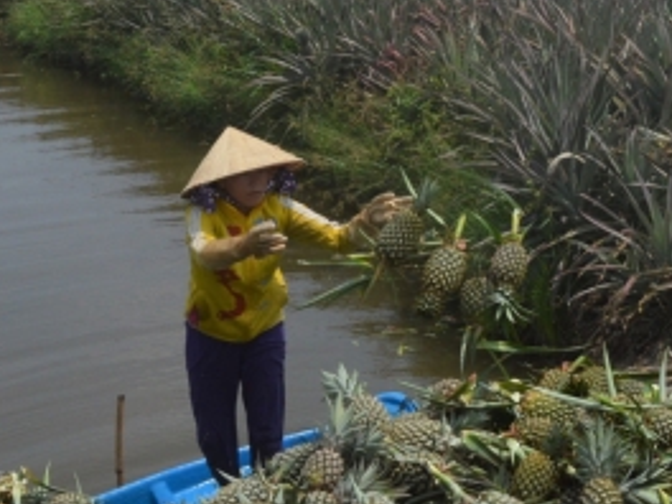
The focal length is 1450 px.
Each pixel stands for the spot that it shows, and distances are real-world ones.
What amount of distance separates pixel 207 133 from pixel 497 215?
6.48 meters

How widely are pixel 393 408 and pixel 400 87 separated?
4.49 metres

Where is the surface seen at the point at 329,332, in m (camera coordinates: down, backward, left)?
(0.44, -7.88, 0.03)

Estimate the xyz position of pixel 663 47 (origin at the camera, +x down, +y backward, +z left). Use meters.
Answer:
(-1.00, -6.98, -1.59)

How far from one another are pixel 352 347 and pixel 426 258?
2824 millimetres

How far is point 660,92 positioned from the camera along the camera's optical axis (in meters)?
6.83

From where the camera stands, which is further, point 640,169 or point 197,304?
point 640,169

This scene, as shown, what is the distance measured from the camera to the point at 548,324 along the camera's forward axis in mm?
6401

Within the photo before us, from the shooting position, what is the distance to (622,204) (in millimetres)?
6265

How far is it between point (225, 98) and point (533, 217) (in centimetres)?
635

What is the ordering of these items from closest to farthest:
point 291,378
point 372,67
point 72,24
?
point 291,378 < point 372,67 < point 72,24

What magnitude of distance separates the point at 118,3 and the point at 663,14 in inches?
366

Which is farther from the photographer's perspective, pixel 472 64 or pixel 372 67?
pixel 372 67

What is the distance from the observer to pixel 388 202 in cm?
480

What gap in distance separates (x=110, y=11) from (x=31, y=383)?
9.33 metres

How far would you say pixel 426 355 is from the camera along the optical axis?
7.28m

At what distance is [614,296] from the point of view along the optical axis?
5.98 metres

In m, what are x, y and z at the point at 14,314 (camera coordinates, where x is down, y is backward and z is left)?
(0.36, -8.48, 1.84)

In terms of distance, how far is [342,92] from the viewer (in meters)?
10.5

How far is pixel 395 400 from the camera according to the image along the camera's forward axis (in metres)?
5.37

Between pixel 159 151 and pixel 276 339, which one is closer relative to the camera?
pixel 276 339

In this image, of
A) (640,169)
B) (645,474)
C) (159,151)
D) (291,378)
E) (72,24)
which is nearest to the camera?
(645,474)

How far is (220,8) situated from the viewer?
13251 mm
